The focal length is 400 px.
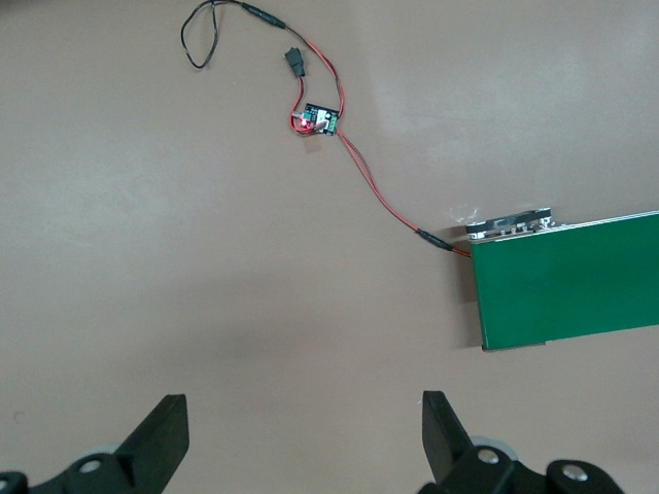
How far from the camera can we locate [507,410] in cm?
62.9

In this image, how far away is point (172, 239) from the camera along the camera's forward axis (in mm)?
621

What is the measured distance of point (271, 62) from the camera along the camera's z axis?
0.571 meters

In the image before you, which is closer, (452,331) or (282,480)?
(452,331)

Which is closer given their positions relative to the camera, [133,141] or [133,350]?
[133,141]

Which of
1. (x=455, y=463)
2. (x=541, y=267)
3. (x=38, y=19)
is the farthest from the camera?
(x=38, y=19)

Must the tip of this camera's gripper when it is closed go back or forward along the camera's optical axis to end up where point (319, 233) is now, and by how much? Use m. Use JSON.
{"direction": "forward", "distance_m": 0.441}

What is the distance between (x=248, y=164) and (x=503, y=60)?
1.279 feet

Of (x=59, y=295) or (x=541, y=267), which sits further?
(x=59, y=295)

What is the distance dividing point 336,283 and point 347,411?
0.213m

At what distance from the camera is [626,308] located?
1.707 ft

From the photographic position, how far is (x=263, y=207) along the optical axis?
0.605 meters

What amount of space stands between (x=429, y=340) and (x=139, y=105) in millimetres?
566

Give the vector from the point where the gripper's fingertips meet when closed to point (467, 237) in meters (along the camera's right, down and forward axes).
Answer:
(0.191, -0.081, 0.369)

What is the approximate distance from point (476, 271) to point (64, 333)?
0.660m

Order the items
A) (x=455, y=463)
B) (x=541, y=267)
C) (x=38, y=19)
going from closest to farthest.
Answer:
(x=455, y=463), (x=541, y=267), (x=38, y=19)

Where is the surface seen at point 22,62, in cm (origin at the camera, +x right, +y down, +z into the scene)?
(-46.3, -28.2, 59.1)

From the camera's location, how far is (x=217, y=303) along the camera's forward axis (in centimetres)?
63.2

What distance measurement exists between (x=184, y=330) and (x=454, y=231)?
1.482 feet

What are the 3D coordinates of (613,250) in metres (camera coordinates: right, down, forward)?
(0.364, -0.001, 0.513)

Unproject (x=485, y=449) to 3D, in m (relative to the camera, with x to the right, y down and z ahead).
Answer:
(0.042, 0.054, 0.109)

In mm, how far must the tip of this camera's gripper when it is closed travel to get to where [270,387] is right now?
518

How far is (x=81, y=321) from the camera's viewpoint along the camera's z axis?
0.652 meters

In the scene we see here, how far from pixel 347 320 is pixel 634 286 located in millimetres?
392

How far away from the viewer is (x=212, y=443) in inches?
26.42

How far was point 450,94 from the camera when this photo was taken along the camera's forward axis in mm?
562

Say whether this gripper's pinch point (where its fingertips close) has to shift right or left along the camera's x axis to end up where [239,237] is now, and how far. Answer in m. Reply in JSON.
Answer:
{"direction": "left", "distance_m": 0.133}
